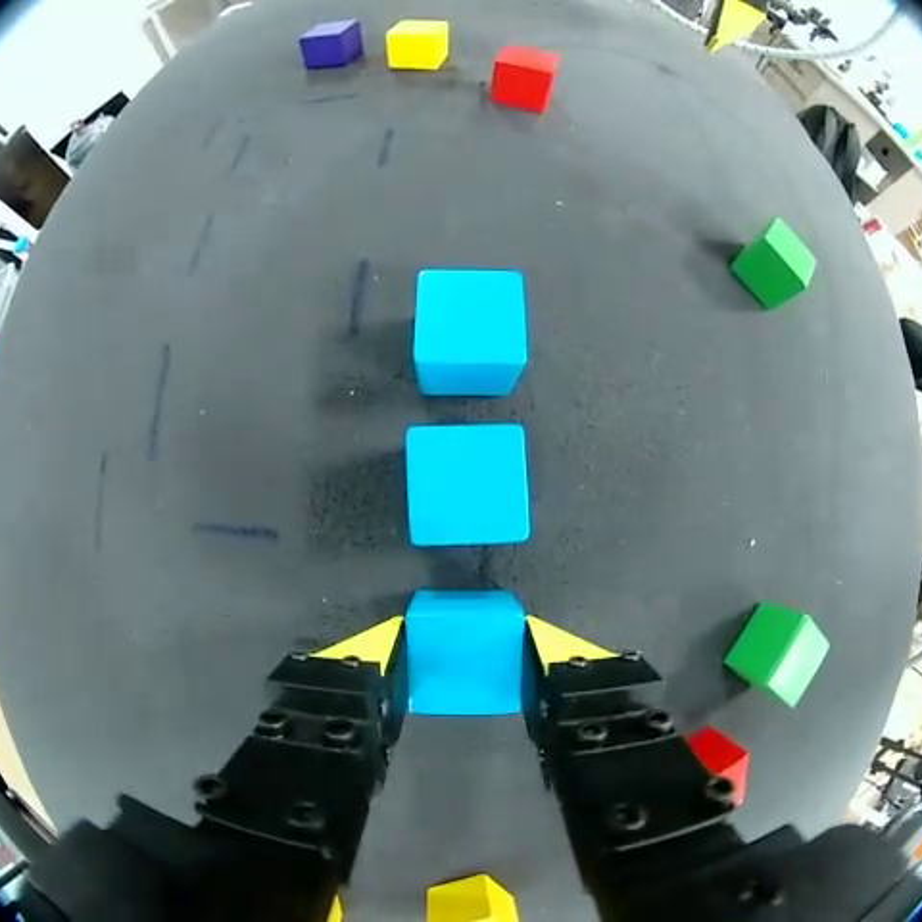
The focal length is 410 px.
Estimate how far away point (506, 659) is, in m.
0.094
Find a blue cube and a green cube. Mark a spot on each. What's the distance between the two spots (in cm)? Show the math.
Blue cube: pixel (469, 350), depth ≈ 10.3 cm
Green cube: pixel (780, 648), depth ≈ 10.3 cm
Gap in the image plane ≈ 14.9 cm
Depth gap = 10.3 − 10.3 = 0.0 cm
Total distance = √(gap in the image plane² + depth gap²) = √(14.9² + 0.0²) = 14.9 cm
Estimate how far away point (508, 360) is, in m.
0.104
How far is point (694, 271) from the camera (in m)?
0.143
